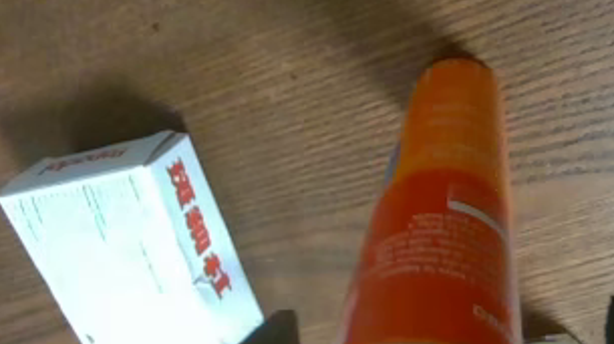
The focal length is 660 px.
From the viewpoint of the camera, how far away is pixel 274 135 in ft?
0.700

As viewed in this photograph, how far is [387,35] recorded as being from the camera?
189 millimetres

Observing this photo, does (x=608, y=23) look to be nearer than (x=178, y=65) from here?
Yes

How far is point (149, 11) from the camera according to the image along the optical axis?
206mm

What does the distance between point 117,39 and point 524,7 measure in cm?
12.5

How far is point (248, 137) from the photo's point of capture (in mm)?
216

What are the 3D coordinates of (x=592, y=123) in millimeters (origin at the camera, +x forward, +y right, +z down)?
(184, 85, -14)

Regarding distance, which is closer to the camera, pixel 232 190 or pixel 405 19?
pixel 405 19

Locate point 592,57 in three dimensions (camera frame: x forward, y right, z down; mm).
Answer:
(176, 82, -33)

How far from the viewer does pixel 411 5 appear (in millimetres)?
184

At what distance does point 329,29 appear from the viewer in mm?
193

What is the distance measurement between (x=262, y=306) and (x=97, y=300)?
0.055 meters

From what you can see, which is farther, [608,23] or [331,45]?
[331,45]

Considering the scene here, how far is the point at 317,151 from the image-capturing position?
0.696ft

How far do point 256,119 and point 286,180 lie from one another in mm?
22

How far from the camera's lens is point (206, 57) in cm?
20.8

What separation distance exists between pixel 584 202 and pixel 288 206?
96mm
